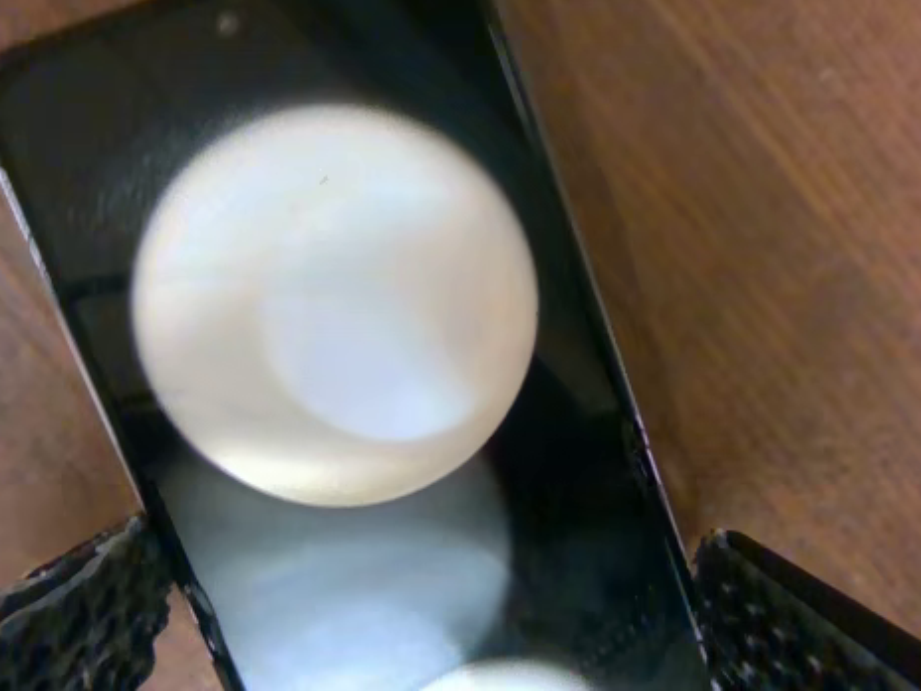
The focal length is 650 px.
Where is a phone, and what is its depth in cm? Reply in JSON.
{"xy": [511, 572], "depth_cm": 9.1}
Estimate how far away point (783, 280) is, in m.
0.10
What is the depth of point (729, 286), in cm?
10.2
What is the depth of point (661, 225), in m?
0.10
